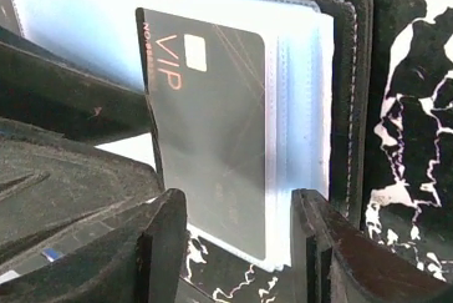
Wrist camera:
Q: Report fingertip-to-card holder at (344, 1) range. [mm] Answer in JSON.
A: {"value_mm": 65}
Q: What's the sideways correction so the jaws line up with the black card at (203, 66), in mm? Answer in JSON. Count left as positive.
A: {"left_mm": 11}
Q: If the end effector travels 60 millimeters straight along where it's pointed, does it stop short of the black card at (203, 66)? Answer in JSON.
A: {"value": false}
